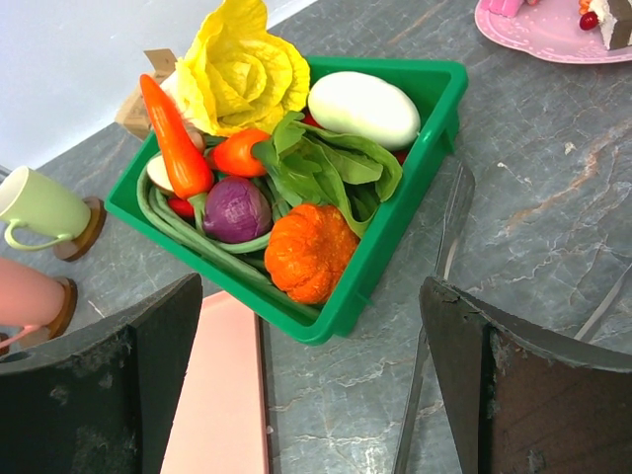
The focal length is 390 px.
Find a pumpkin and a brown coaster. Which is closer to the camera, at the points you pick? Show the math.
Pumpkin: at (312, 244), depth: about 28.2 cm
Brown coaster: at (69, 251), depth: about 57.6 cm
Comparison: 28.2 < 57.6
Answer: pumpkin
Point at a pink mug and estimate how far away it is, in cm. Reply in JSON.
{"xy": [36, 300], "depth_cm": 49.5}
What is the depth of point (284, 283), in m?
0.288
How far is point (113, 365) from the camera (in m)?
0.085
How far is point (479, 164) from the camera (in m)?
0.326
